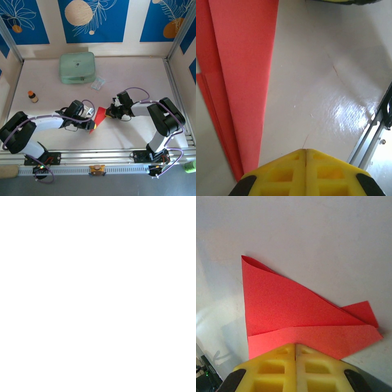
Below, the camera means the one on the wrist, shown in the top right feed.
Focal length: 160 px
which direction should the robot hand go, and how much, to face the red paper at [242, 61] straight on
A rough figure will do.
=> 2 inches to the left, then 2 inches up
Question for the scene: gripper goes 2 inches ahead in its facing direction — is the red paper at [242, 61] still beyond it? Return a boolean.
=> false
